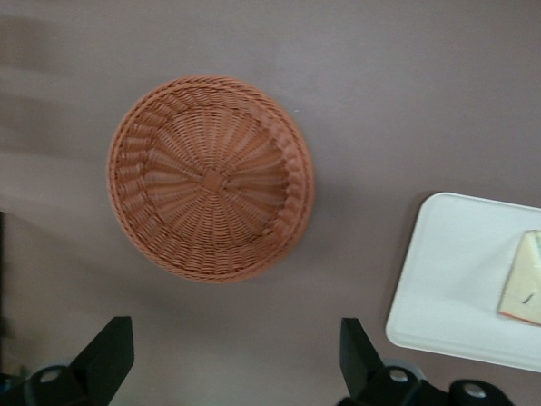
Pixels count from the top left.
**I'd like the distance from the camera to the spot at (222, 56). Measure in inches.**
That's 19.7 inches.

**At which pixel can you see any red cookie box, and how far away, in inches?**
The camera can't see the red cookie box from here.

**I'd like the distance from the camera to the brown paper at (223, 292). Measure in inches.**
I don't see the brown paper anywhere in the frame.

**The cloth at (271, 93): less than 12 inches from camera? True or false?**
I can't find the cloth in this picture.

**How much distance separates the camera from the tray at (445, 296) (inches)?**
It's 22.1 inches away.

**Distance of the spot at (107, 295) from the lens (inches)?**
Looks like 23.8 inches.

